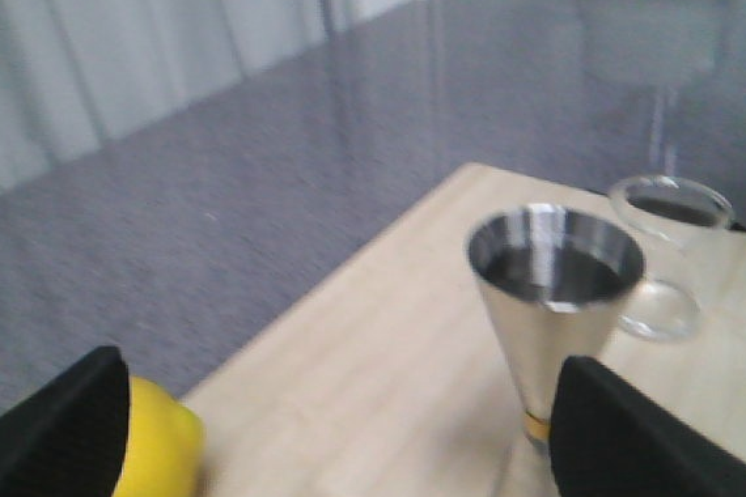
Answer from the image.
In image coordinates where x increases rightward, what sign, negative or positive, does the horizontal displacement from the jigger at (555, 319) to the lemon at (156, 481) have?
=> negative
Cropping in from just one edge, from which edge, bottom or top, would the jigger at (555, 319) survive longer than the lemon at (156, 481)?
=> bottom
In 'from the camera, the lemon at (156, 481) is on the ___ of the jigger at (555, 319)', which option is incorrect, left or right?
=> right
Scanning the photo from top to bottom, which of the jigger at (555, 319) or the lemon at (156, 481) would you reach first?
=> the jigger
